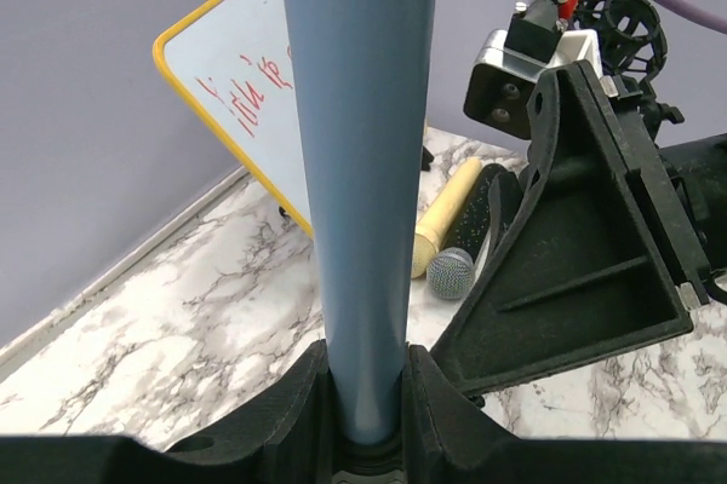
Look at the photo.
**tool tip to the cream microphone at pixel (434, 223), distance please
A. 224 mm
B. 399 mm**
B.

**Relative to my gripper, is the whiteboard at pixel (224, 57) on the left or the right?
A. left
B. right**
A.

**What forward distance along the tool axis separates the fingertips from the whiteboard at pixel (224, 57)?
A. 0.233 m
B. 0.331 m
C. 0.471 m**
B.

